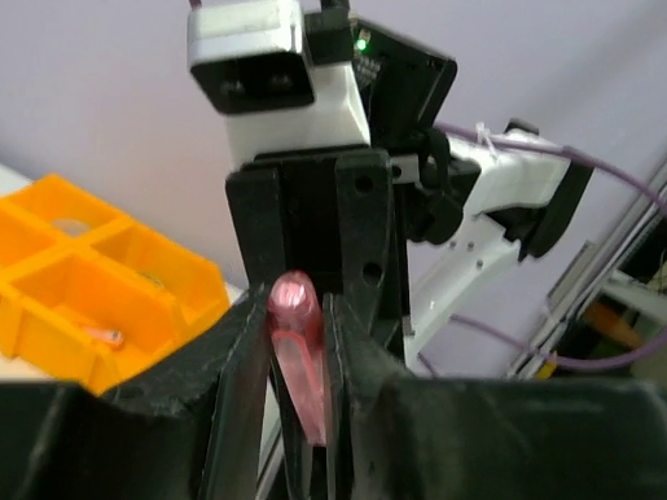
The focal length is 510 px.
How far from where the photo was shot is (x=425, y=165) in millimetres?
317

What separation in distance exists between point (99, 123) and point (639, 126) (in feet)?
2.590

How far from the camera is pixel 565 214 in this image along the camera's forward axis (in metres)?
0.516

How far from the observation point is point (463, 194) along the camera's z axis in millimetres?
350

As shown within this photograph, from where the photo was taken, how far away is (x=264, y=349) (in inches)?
3.86

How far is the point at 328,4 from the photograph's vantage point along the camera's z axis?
17.9cm

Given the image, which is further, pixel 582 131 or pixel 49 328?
pixel 582 131

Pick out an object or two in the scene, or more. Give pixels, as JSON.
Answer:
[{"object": "clip", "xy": [297, 359]}]

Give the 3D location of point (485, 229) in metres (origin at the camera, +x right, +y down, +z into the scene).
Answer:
(0.156, -0.021, 0.530)

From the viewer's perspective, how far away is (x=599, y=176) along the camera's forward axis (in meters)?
0.693

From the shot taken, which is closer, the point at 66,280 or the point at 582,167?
the point at 582,167

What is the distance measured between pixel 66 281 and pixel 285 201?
493 mm

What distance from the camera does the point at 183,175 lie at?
2.668ft

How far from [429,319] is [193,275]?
0.339 meters

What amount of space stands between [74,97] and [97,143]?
7.9 cm

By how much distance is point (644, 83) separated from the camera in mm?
642

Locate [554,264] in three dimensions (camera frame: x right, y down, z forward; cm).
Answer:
(32.1, 2.2, 74.8)

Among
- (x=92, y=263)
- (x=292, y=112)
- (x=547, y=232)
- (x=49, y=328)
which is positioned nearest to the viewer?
(x=292, y=112)
